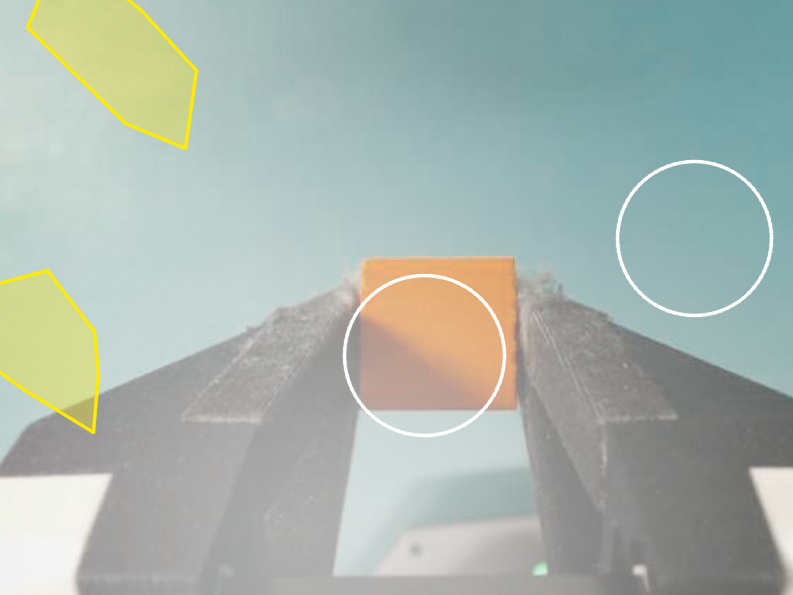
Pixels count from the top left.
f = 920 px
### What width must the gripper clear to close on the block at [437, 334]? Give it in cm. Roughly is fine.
2 cm

